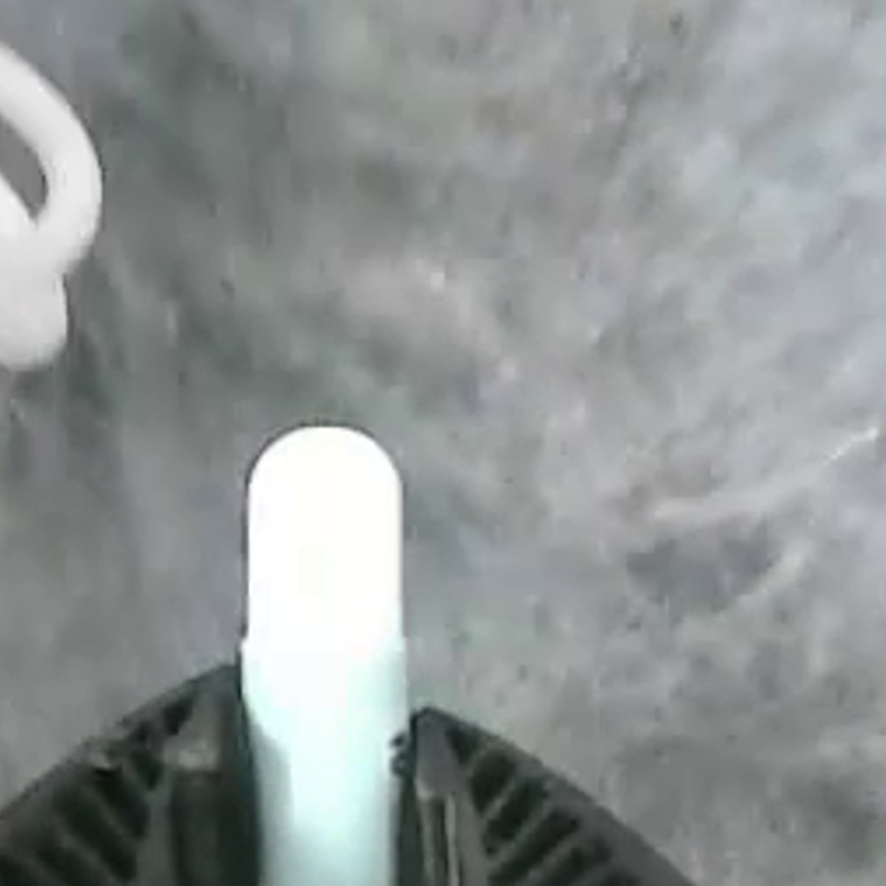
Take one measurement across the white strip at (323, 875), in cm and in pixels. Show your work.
Actual size: about 1.1 cm
Edge pixels: (261, 877), (394, 874)
Apparent size = sqrt((394 - 261)^2 + (877 - 874)^2) = 133 px
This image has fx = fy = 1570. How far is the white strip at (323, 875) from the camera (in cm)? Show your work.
Distance = focal length * actual size / apparent size = 1570 * 1.1 / 133 = 13.0 cm
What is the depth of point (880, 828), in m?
0.180
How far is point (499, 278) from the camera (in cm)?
18.8
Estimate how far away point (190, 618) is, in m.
0.181
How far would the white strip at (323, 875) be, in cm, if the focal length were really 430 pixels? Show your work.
Distance = focal length * actual size / apparent size = 430 * 1.1 / 133 = 3.6 cm
